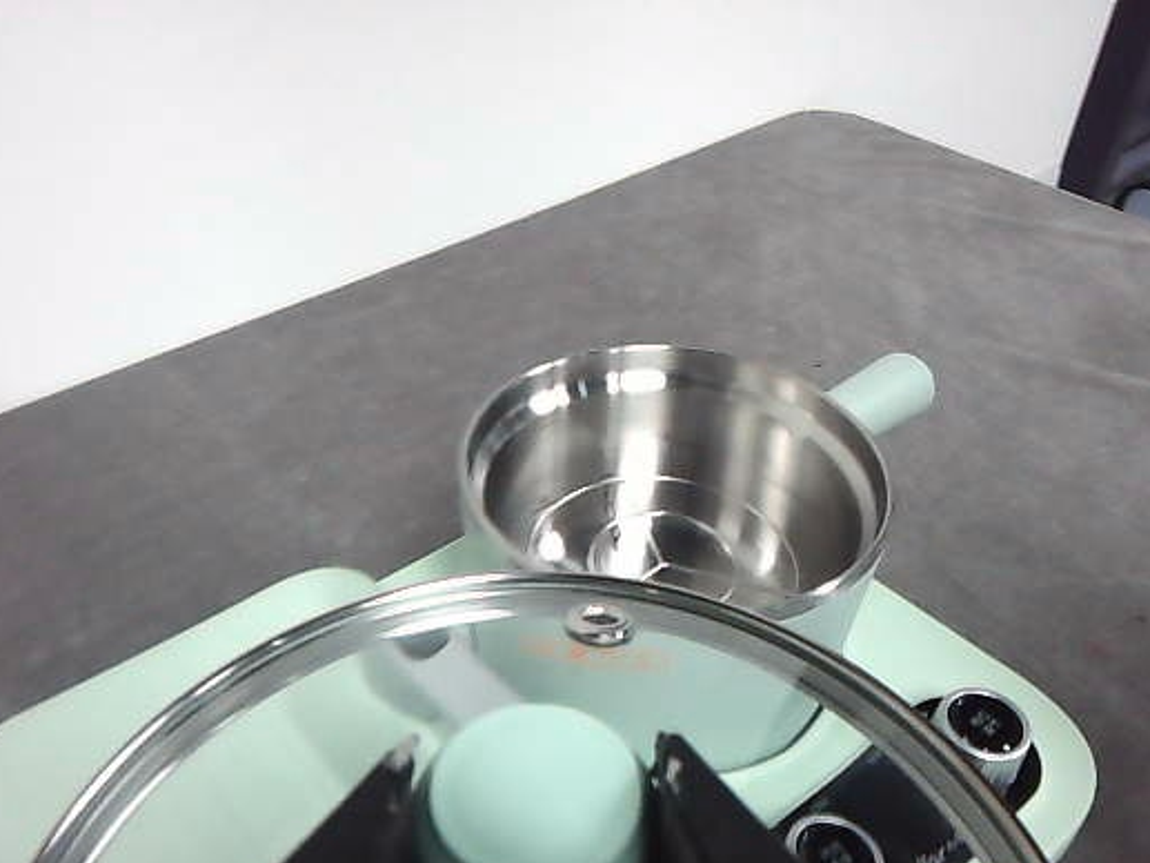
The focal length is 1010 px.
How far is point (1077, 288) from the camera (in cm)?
74.3
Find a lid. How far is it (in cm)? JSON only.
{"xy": [461, 824], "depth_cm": 11.5}
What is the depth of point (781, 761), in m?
0.373
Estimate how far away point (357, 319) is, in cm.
70.2
